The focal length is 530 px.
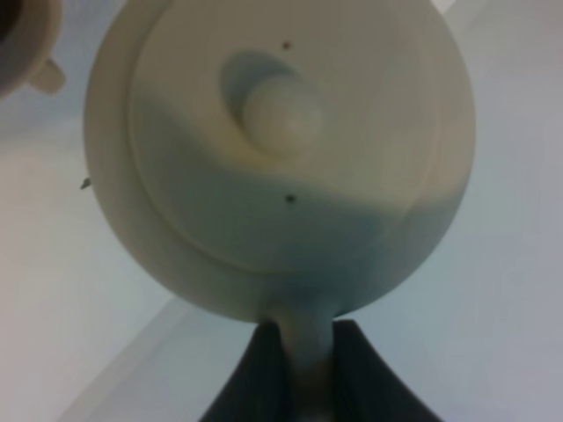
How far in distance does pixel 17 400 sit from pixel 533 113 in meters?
0.48

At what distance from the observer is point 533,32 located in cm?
46.6

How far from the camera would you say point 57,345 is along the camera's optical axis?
0.39 m

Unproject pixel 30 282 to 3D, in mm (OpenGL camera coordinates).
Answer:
(-148, -41, -316)

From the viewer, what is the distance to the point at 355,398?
0.280ft

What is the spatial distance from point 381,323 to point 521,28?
0.28m

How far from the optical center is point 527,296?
457 mm

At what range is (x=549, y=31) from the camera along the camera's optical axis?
46.4 cm

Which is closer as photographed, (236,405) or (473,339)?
(236,405)

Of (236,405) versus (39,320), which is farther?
(39,320)

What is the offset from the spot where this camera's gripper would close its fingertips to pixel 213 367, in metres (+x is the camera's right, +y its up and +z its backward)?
(-0.066, -0.110, -0.366)

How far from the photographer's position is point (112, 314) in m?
0.41

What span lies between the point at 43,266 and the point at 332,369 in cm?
25.6

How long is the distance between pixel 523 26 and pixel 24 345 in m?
0.47

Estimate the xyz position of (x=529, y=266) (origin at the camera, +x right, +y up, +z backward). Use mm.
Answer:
(208, -46, -458)

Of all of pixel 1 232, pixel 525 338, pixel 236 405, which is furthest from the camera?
pixel 525 338

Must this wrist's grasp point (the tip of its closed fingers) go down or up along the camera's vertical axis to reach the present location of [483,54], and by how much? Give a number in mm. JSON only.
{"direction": "up", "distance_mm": 166}

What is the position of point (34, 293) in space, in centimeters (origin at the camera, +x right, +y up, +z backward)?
(-15.0, -4.9, -32.6)

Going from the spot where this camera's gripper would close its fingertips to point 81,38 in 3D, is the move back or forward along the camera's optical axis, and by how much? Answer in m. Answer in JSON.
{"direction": "forward", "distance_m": 0.111}

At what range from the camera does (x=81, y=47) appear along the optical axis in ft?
0.77

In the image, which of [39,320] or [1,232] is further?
[39,320]

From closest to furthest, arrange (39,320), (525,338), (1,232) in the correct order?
(1,232) < (39,320) < (525,338)

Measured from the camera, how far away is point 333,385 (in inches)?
4.10

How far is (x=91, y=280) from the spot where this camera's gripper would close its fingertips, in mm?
279

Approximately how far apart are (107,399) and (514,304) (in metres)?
0.37

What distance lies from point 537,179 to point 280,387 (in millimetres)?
430

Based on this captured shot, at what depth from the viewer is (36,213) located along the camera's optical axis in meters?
0.28
